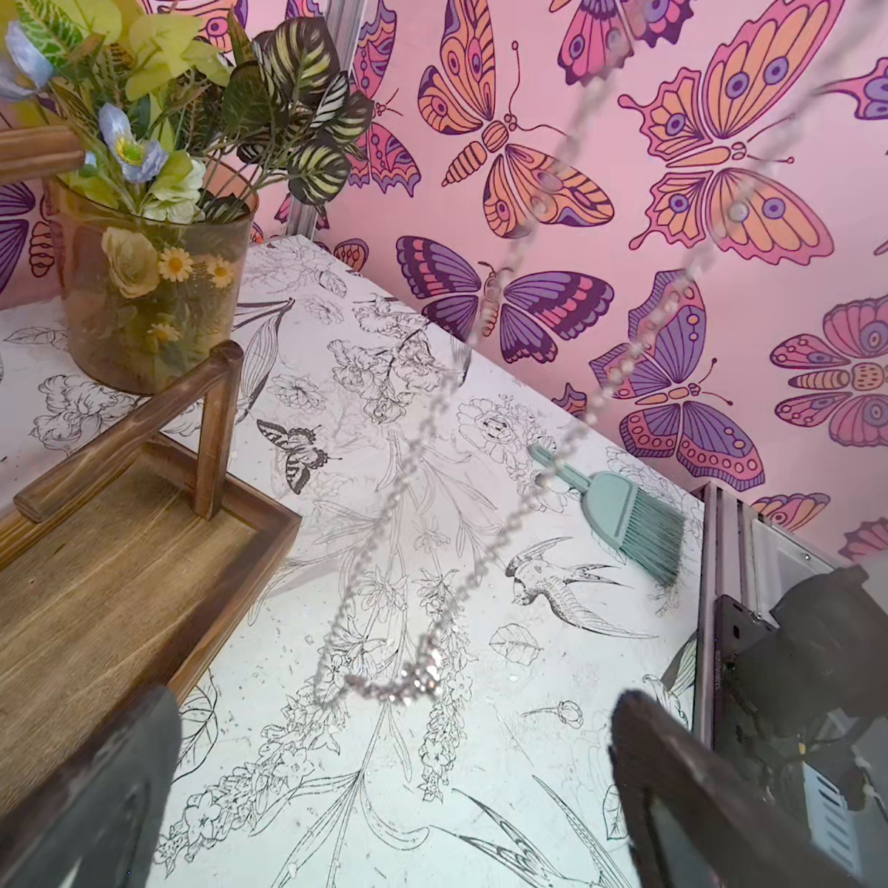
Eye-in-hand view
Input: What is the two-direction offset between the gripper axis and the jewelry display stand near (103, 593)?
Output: left 19.6 cm, down 15.0 cm
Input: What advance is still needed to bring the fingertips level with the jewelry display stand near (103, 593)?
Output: approx. 18.9 cm
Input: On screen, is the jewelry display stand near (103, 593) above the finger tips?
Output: yes
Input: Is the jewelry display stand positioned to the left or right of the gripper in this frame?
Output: left
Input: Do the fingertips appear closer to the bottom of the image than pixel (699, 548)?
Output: yes
